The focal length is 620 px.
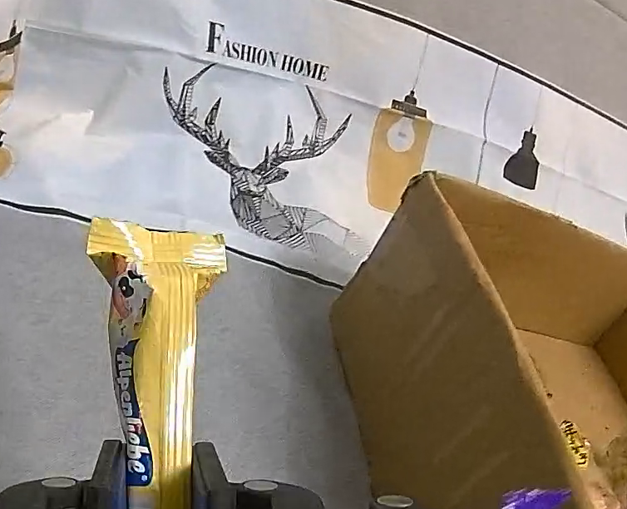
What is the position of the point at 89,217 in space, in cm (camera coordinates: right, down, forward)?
(-15.1, -2.7, 40.1)

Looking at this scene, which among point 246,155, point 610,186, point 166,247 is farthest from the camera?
point 610,186

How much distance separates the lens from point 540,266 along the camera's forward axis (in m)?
0.46

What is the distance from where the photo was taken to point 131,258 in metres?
0.15

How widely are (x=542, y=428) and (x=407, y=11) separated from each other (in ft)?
1.51

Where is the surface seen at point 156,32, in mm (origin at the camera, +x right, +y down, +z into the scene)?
(-126, -194, 497)

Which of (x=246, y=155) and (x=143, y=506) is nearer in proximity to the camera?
(x=143, y=506)

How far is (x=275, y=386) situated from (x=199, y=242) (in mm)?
219

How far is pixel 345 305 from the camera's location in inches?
16.80

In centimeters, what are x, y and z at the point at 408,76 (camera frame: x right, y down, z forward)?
(10.2, -17.8, 60.7)

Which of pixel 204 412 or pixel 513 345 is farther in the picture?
pixel 204 412

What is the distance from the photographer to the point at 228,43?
0.53m

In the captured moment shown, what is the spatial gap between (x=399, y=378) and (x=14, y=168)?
29.9cm

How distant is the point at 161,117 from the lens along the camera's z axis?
52.9 cm

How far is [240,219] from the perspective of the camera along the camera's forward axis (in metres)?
0.49

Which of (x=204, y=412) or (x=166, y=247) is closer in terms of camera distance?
(x=166, y=247)

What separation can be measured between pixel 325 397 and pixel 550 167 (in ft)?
1.54

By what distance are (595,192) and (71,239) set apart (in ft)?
2.10

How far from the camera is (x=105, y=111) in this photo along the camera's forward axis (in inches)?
20.08

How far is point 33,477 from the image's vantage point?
250mm

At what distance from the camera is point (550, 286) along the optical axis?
47.4cm

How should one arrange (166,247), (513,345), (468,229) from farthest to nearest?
(468,229)
(513,345)
(166,247)

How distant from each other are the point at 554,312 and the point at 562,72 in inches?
12.83
